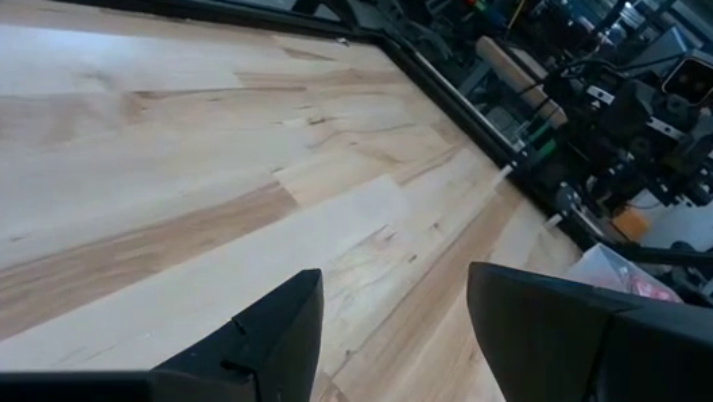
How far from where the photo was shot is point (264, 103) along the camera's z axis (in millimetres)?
398

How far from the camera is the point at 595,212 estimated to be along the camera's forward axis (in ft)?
2.481

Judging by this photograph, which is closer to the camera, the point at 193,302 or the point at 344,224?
the point at 193,302

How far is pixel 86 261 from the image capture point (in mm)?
208

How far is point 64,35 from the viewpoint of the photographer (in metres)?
0.298

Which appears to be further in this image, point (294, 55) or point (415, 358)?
point (294, 55)

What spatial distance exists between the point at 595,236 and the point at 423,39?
10.818 feet

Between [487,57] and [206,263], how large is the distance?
1989 mm

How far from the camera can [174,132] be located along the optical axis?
299 mm

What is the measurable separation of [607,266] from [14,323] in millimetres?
538

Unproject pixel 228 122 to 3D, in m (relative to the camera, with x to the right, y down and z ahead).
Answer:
(-0.101, -0.062, 0.345)

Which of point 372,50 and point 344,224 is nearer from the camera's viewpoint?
point 344,224

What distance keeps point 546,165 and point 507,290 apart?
683mm

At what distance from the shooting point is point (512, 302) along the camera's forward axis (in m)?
0.080

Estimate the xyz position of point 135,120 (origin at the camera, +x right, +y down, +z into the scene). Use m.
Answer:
(-0.145, -0.053, 0.285)

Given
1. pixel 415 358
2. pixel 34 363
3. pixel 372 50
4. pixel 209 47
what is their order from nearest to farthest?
pixel 34 363 → pixel 415 358 → pixel 209 47 → pixel 372 50

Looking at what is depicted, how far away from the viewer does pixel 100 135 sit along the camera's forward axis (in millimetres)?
260

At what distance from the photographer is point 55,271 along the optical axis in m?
0.194

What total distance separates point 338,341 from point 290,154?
169 millimetres

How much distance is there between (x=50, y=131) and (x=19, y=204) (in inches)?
2.22

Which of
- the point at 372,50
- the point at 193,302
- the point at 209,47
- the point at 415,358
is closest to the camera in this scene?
the point at 193,302

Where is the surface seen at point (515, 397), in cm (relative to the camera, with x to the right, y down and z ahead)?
(3.0, 3.7, 8.2)

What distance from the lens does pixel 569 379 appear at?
6.3 cm
